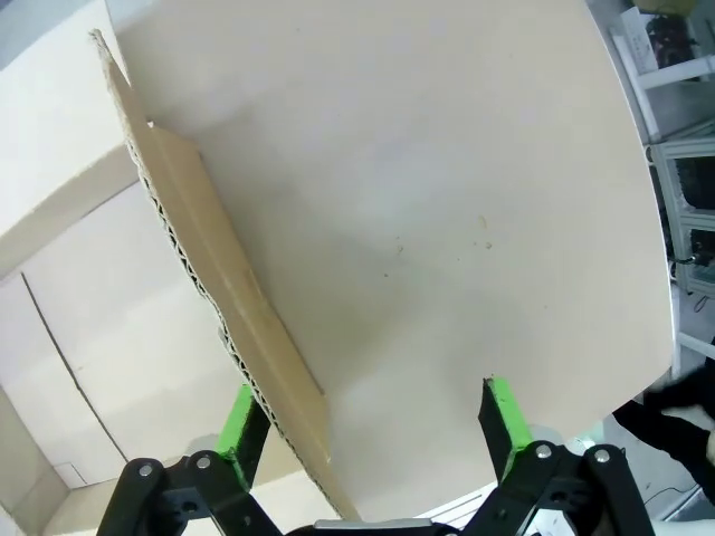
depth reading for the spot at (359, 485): 0.379 metres
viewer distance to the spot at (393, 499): 0.388 metres
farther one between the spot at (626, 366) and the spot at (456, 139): The spot at (626, 366)
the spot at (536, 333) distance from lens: 0.365 metres
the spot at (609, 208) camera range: 0.350 metres
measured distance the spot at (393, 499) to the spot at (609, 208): 0.377 metres
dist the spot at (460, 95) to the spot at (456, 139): 0.040 metres
